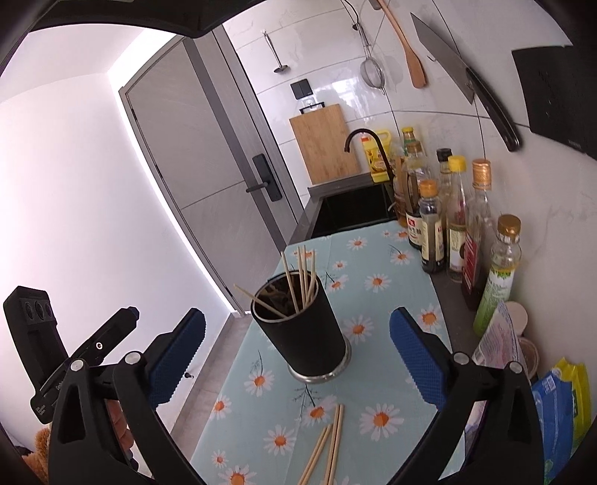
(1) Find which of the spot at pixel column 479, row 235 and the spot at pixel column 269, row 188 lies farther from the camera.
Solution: the spot at pixel column 269, row 188
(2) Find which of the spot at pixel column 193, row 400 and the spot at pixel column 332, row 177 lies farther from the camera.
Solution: the spot at pixel column 193, row 400
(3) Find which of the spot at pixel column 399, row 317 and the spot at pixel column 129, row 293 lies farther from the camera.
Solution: the spot at pixel column 129, row 293
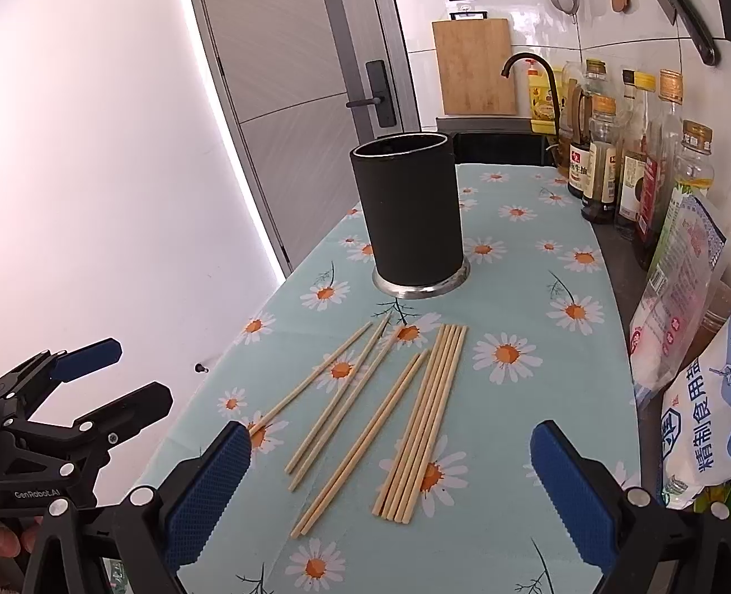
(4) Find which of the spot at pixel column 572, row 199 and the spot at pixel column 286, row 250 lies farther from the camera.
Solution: the spot at pixel column 286, row 250
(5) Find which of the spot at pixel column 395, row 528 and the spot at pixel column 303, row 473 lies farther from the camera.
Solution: the spot at pixel column 303, row 473
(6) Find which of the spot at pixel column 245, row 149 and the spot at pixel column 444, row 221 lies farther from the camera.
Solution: the spot at pixel column 245, row 149
